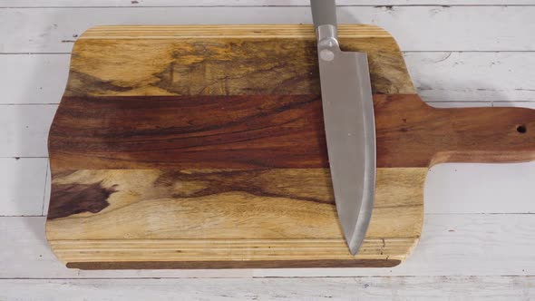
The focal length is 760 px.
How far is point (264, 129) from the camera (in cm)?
67.5
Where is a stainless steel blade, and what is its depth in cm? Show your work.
Position in the image: (349, 133)
Edge pixels: (335, 26), (356, 251)
Apparent span = sqrt((356 - 335)**2 + (251 - 26)**2) = 226 px
Actual span ~ 19.5 cm
Distance = focal length * actual span / apparent span = 760 * 19.5 / 226 = 65.6 cm
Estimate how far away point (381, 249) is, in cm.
64.3
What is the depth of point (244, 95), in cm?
68.8
